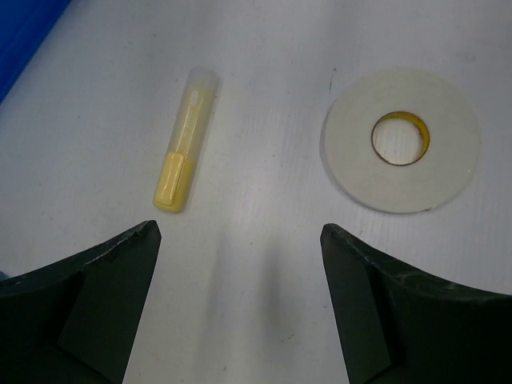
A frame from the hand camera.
**Question:** To get the white tape roll centred in the shot as soon as possible, should the camera turn right or left?
**Answer:** Right.

**Question:** If the photo were rotated a quarter turn clockwise, would the white tape roll end up nearer the top or bottom?
**Answer:** Bottom.

